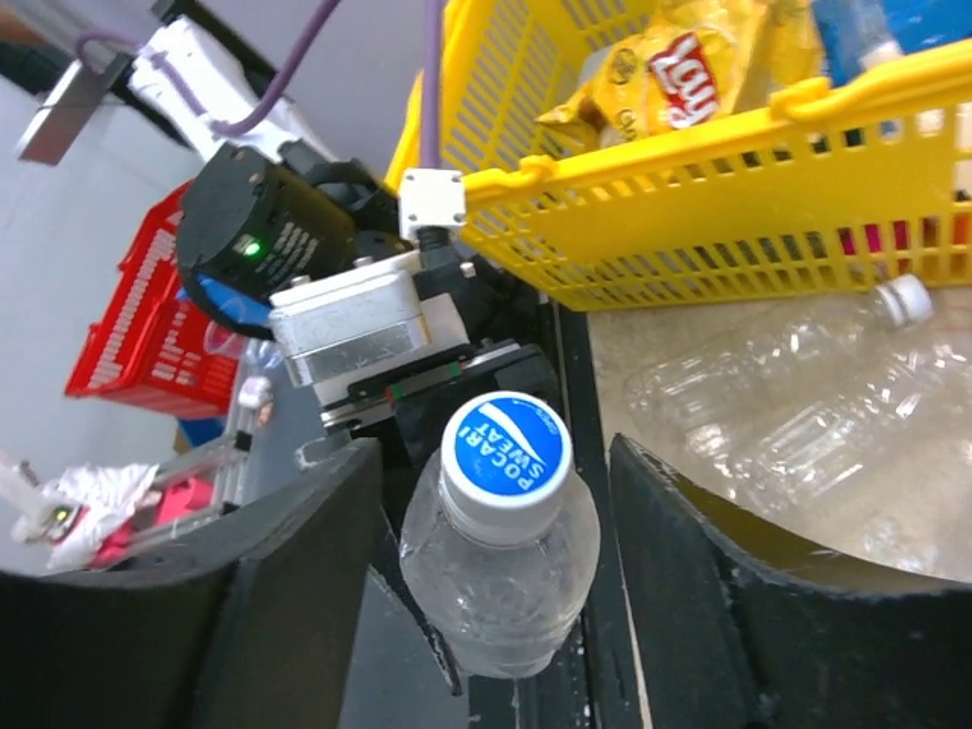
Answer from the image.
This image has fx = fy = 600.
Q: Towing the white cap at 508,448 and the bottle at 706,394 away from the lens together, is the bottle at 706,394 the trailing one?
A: no
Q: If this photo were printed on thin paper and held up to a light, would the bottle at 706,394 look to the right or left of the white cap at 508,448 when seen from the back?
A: left
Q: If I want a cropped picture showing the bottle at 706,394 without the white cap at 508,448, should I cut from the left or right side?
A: left
